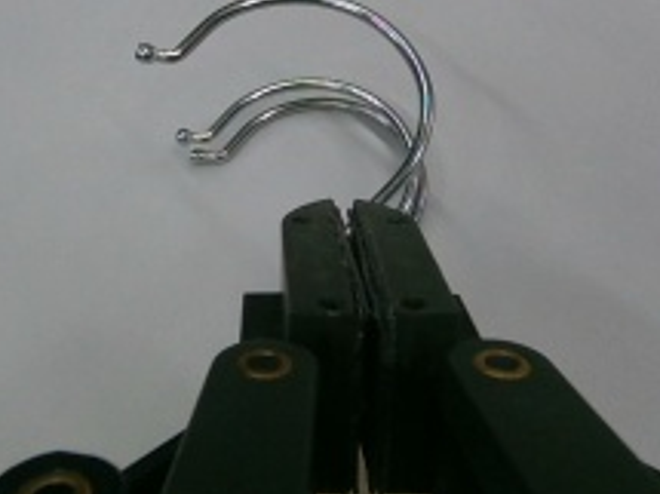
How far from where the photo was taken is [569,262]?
0.133 m

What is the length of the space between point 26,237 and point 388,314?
10.1cm

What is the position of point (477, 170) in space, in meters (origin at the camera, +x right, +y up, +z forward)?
(0.031, 0.016, 0.143)

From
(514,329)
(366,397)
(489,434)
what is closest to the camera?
(489,434)

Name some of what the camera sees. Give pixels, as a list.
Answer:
- shiny chrome wire hooks [314, 81]

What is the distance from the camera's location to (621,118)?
0.477ft

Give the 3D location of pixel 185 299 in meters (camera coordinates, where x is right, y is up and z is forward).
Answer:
(-0.030, -0.011, 0.136)

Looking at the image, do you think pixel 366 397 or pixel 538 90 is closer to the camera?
pixel 366 397

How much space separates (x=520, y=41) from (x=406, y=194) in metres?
0.049

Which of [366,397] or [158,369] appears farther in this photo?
[158,369]

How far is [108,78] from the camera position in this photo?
16.2 centimetres

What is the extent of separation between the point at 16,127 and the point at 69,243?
0.038 metres

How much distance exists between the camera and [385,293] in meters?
0.082

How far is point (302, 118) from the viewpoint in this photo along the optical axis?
152mm

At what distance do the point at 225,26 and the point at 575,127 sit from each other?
0.087 m

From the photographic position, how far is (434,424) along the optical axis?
0.080m

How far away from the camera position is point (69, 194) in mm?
149

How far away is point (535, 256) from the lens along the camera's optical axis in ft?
0.439
